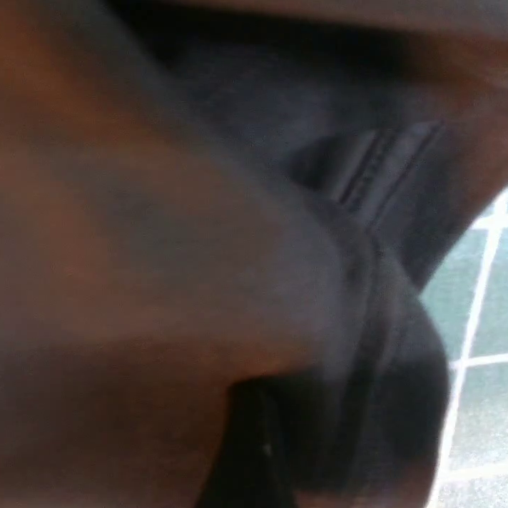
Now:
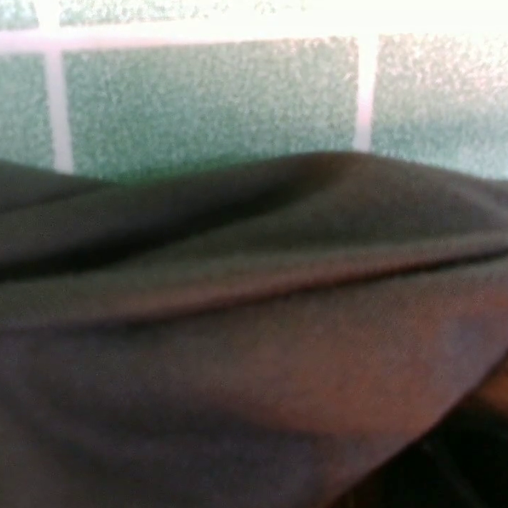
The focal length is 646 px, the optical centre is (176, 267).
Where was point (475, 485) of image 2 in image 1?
on the gripper
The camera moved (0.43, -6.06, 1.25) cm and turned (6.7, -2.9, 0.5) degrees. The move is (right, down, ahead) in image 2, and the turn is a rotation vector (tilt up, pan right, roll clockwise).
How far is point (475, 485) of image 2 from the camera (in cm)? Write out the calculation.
In image 1: it moves with the camera, so can't triangulate
Estimated depth: about 8.4 cm
